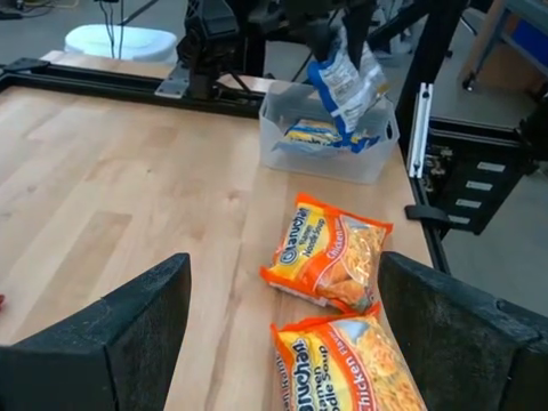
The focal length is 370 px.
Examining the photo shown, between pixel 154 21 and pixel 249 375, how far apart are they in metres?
3.471

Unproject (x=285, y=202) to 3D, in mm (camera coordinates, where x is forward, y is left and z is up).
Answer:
(508, -16, 4)

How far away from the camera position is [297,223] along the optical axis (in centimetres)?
43.3

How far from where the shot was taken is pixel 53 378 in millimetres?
44

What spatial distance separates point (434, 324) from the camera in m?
0.081

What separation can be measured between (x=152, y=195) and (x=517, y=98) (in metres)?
3.280

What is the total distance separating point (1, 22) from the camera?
10.331 ft

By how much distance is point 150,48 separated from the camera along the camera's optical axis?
1401 millimetres

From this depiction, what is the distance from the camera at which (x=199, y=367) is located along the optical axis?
1.066ft

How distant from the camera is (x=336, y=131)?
1.786ft

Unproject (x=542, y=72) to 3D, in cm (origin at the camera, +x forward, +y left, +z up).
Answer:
(238.0, -167.0, 82.7)

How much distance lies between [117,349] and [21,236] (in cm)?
43.8

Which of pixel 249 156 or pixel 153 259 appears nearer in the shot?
pixel 153 259

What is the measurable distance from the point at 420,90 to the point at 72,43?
1.331 metres

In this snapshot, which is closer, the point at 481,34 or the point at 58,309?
the point at 58,309

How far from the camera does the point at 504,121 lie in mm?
2609
